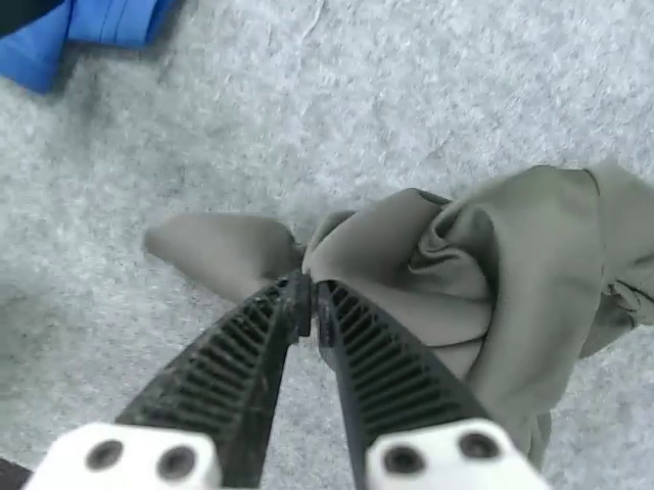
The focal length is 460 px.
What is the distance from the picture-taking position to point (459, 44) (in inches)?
8.40

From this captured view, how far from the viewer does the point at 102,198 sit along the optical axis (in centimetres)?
22.9

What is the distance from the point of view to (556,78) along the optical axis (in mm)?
214

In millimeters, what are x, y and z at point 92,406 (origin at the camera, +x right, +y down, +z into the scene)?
(-130, 96, 264)

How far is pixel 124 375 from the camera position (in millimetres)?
258

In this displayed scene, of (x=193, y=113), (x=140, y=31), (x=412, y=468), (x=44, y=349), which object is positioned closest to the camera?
(x=412, y=468)

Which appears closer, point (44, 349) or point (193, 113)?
point (193, 113)

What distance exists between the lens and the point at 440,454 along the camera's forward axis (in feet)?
0.240

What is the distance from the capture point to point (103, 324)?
0.249m

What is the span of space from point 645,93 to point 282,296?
20.0 centimetres

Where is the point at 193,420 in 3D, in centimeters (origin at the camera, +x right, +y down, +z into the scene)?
(-2.3, 3.3, 8.4)

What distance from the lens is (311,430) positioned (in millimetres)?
265

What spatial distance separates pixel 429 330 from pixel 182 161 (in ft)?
0.459

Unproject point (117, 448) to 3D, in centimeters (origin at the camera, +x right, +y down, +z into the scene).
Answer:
(-3.4, 3.5, 7.7)

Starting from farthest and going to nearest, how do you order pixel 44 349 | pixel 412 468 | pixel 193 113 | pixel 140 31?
pixel 44 349 → pixel 193 113 → pixel 140 31 → pixel 412 468

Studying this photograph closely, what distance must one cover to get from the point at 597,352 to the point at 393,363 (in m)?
0.202

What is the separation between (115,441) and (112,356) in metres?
0.198

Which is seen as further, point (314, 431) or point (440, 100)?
point (314, 431)

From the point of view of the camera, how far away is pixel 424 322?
0.651 ft

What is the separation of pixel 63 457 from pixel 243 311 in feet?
0.166

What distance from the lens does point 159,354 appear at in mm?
254

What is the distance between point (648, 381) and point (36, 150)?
0.338 m

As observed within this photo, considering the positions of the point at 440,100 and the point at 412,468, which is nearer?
the point at 412,468
